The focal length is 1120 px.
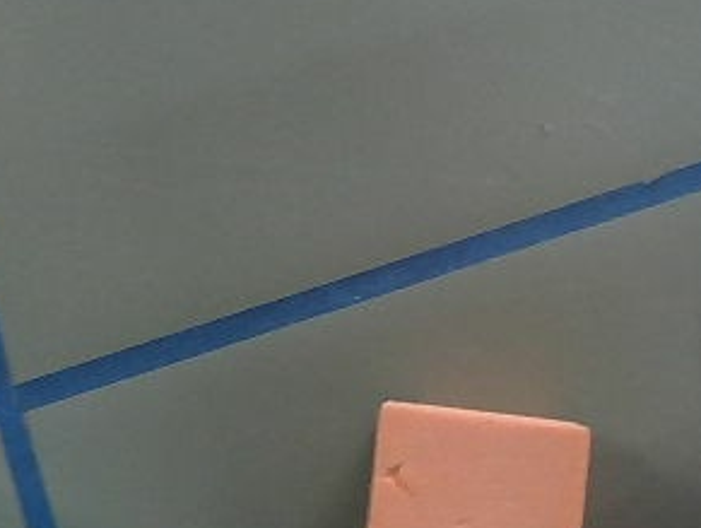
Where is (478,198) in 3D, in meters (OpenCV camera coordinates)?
(0.044, -0.023, 0.388)

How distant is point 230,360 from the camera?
38.8 cm

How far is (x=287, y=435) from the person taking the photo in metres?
0.385

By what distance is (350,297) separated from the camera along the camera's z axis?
15.26 inches

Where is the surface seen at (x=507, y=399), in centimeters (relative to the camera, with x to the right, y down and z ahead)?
(5.4, 4.6, 38.1)

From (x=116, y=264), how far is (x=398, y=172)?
0.102 m

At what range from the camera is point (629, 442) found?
378 millimetres

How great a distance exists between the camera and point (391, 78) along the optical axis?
0.393 m

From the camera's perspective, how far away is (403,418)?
32.7 centimetres

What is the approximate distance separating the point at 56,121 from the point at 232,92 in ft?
0.202

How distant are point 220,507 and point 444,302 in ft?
0.338

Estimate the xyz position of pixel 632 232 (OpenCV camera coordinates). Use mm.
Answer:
(98, -11, 384)

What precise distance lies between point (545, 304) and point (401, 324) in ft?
0.165

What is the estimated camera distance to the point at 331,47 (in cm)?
39.5

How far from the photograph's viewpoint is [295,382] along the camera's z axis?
386 millimetres

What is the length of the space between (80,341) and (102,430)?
0.031 m

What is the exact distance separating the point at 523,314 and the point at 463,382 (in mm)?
31

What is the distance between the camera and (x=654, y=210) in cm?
38.4
